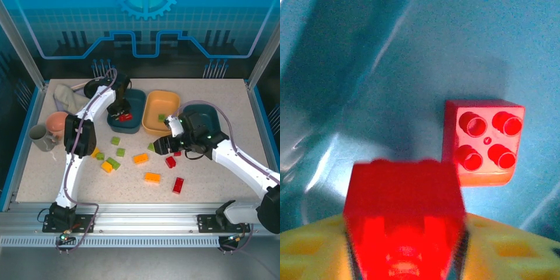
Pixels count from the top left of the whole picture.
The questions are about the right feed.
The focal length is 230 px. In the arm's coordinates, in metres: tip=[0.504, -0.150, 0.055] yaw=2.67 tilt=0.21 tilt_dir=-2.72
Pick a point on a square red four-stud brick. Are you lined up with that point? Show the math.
Square red four-stud brick: pixel (485, 143)
Where the gripper would land: (407, 223)
Gap right in the picture ≈ 0.039 m
Gap up in the picture ≈ 0.028 m
Picture right, in the arm's axes = (cos(yaw), sin(yaw)) = (cos(2.67), sin(2.67)) = (-0.891, 0.454)
Picture up, in the arm's axes = (-sin(yaw), cos(yaw)) = (-0.454, -0.891)
Move = gap right × picture right + gap up × picture up = 0.039 × (-0.891, 0.454) + 0.028 × (-0.454, -0.891) = (-0.047, -0.007) m
Target = tip + move = (0.504, -0.150) + (-0.047, -0.007) = (0.457, -0.157) m
Distance to move = √((-0.047)² + (-0.007)²) = 0.048 m
Lined up (within 0.02 m)? 0.048 ≥ 0.02, so no
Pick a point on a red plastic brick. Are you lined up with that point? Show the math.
Red plastic brick: pixel (403, 199)
Where the gripper would land: (407, 223)
Gap right in the picture ≈ -0.003 m
Gap up in the picture ≈ 0.022 m
Picture right, in the arm's axes = (cos(yaw), sin(yaw)) = (cos(2.67), sin(2.67)) = (-0.891, 0.454)
Picture up, in the arm's axes = (-sin(yaw), cos(yaw)) = (-0.454, -0.891)
Move = gap right × picture right + gap up × picture up = -0.003 × (-0.891, 0.454) + 0.022 × (-0.454, -0.891) = (-0.007, -0.021) m
Target = tip + move = (0.504, -0.150) + (-0.007, -0.021) = (0.497, -0.171) m
Distance to move = √((-0.007)² + (-0.021)²) = 0.022 m
Lined up (within 0.02 m)? 0.022 ≥ 0.02, so no
